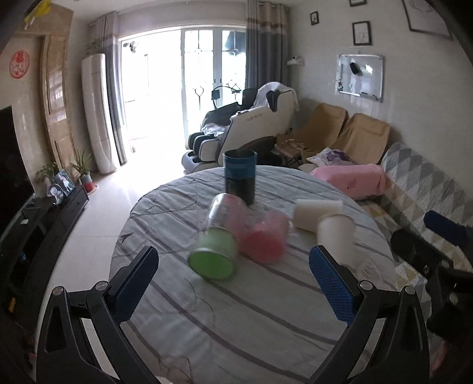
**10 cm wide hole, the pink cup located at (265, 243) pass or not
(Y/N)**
Y.

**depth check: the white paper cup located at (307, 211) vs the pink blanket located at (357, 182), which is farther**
pink blanket

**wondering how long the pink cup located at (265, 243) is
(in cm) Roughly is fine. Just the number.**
9

